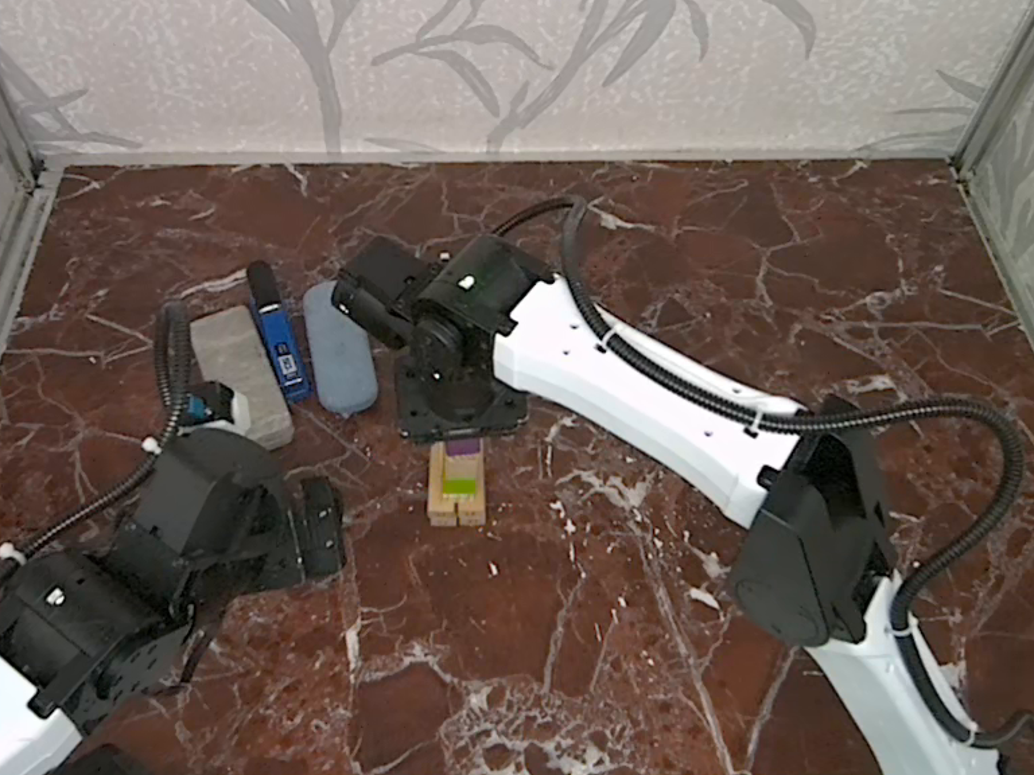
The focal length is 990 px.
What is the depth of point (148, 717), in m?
0.827
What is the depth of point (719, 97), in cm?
122.5
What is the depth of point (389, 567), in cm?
91.1
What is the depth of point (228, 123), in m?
1.248
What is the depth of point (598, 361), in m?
0.581
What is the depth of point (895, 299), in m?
1.116
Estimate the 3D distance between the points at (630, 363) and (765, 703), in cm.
44.0
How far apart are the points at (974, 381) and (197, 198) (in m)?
0.900
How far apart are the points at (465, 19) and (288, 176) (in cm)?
29.4
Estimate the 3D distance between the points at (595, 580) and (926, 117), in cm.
74.3
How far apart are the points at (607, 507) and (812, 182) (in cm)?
52.3
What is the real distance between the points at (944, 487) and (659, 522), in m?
0.284
